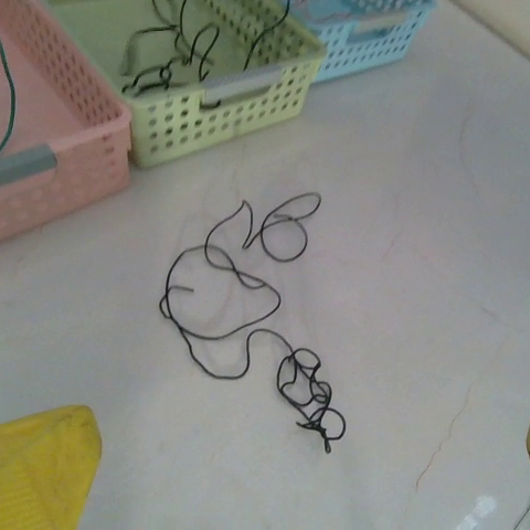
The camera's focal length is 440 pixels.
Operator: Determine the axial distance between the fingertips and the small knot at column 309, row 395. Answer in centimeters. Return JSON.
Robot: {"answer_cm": 17.8}
